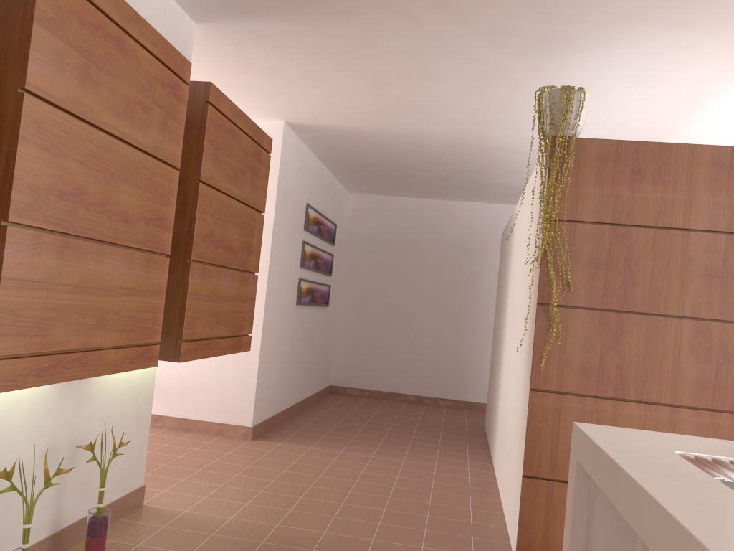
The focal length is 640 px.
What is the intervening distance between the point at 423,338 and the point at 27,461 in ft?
18.9

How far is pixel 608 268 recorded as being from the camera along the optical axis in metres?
2.94

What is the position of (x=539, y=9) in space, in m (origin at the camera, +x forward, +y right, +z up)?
(2.83, 0.77, 1.18)

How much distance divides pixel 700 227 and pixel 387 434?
346 cm

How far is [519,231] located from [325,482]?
2113mm

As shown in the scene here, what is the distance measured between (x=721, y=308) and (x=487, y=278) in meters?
4.81

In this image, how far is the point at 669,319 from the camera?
289 cm

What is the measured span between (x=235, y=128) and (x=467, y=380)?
5.32 metres

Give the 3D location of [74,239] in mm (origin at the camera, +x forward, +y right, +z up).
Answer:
(1866, -859, 106)

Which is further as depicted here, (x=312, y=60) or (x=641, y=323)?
(x=312, y=60)

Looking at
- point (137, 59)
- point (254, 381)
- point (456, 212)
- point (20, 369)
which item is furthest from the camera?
point (456, 212)

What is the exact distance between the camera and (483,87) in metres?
3.85

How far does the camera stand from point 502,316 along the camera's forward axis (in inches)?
209

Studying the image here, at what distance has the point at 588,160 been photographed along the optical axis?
9.80ft

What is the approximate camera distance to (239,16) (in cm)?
320

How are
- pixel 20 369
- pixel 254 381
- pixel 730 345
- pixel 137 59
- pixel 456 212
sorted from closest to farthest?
pixel 20 369, pixel 137 59, pixel 730 345, pixel 254 381, pixel 456 212

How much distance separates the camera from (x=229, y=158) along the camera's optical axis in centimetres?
300

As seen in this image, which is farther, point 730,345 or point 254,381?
point 254,381

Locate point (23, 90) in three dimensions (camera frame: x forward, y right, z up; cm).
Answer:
(163, -88, 47)

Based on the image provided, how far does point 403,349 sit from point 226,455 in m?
3.69

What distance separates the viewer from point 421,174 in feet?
21.3

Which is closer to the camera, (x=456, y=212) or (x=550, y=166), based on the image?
(x=550, y=166)

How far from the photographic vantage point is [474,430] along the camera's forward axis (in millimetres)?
6277
